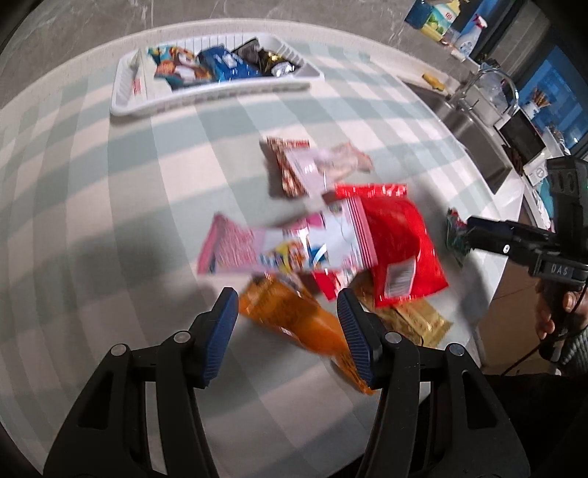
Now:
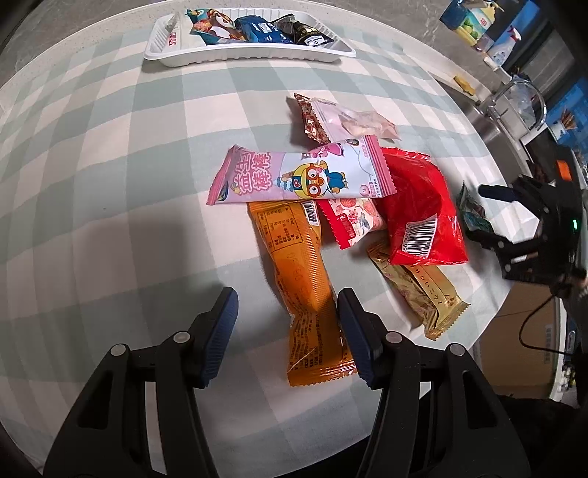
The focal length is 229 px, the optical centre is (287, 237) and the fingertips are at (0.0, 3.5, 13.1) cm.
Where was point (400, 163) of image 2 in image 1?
[378, 207]
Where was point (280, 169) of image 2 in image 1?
[263, 246]
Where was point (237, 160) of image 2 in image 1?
[222, 234]
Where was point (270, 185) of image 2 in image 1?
[254, 262]
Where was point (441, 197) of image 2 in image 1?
[418, 238]
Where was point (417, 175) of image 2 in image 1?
[395, 218]
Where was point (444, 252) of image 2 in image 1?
[424, 286]
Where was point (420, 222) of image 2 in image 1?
[400, 265]
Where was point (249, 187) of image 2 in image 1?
[234, 263]
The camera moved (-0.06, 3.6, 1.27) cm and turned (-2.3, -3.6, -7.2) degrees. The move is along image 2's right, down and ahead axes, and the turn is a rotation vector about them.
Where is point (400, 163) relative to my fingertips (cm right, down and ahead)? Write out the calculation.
Match in image 1: (378, 207)
Lens distortion: too large to triangulate
Depth ≈ 16.1 cm
Right of the camera ≈ 9.2 cm
Down from the camera ≈ -6.0 cm
Offset = (right, down, depth) - fingertips = (9.2, -6.0, 16.1) - (0.0, 3.5, 13.1) = (9.2, -9.5, 3.0) cm
Between the fingers? no
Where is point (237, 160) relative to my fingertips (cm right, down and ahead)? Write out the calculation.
Match in image 1: (222, 234)
Lens distortion: small
Corrected for the turn = (222, 234) rotated by (2.3, 3.6, 7.2) degrees = (239, 218)
Disparity in y = 218 - 160 = 58 px
Pixels from centre = 218 - 237 = -19 px
Depth = (focal length × move down - pixels from centre × move ahead) / disparity = (229 × 3.6 - (-19) × 1.27) / 58 = (824.4 - (-24.13)) / 58 = 848.53 / 58 = 14.6 cm
Right of the camera ≈ -3.3 cm
Down from the camera ≈ -5.2 cm
Offset = (right, down, depth) - fingertips = (-3.3, -5.2, 14.6) - (0.0, 3.5, 13.1) = (-3.3, -8.7, 1.5) cm
Between the fingers? no
